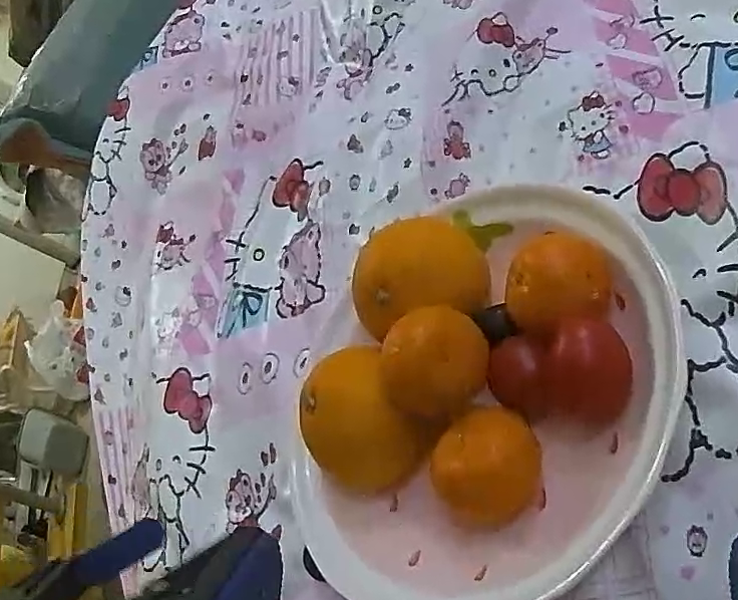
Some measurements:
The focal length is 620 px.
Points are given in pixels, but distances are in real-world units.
Now find how far the spot at pixel [32, 383] is from the spot at pixel [396, 435].
207.2 centimeters

How far into the scene is the spot at pixel [36, 565], counting from the camera?
160.7 centimeters

Range to the spot at pixel [32, 383]?
192.8 centimeters

Distance from the spot at pixel [418, 174] to the spot at pixel [418, 244]?
7.9 centimeters

